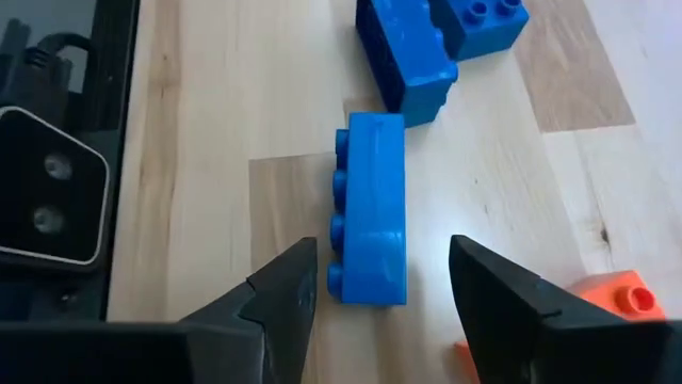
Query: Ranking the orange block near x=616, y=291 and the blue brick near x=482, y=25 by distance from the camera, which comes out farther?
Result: the blue brick
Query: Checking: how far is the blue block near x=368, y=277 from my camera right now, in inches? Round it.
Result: ~4in
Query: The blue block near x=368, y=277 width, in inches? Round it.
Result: ~1in
